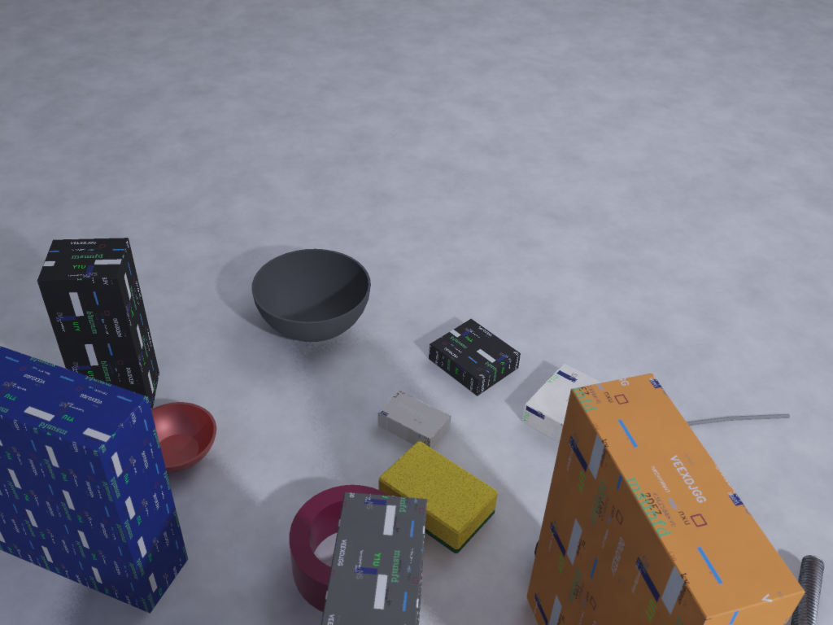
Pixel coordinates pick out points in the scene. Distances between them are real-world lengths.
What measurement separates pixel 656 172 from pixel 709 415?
0.522 meters

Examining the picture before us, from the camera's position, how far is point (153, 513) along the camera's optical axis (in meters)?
0.725

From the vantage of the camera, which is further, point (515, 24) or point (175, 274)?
point (515, 24)

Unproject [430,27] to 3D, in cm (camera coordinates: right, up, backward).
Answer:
(2.9, 58.8, -177.6)

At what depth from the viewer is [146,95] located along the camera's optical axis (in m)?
1.511

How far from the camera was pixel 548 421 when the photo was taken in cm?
93.0

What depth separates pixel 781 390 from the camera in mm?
1009

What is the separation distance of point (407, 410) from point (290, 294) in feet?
0.825

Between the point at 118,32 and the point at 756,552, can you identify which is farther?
the point at 118,32

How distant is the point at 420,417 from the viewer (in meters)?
0.928

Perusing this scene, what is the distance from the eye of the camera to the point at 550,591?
727 millimetres

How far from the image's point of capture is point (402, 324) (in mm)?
1076

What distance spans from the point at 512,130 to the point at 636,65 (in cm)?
37.7

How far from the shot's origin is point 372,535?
1.894ft

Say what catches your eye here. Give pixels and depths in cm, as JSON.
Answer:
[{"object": "sponge", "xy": [444, 492], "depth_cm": 83.8}]

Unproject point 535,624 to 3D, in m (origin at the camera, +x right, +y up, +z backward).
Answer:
(0.107, -0.280, -0.774)

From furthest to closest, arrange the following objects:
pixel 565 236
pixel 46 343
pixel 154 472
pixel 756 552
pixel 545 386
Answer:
pixel 565 236 > pixel 46 343 > pixel 545 386 > pixel 154 472 > pixel 756 552

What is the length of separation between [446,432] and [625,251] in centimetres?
43.1
